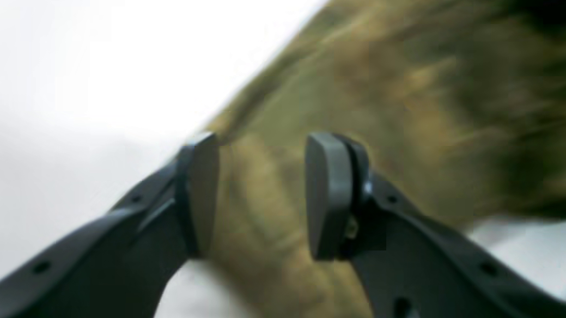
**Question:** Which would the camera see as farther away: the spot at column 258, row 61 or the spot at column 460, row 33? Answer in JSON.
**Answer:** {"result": "spot at column 460, row 33"}

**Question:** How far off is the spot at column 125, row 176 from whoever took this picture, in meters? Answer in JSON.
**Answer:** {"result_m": 0.203}

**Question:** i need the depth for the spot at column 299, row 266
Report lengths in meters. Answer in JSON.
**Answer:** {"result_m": 0.213}

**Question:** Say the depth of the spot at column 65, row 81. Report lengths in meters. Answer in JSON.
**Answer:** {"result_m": 0.204}

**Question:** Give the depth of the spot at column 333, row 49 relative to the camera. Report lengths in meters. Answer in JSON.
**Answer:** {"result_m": 0.225}

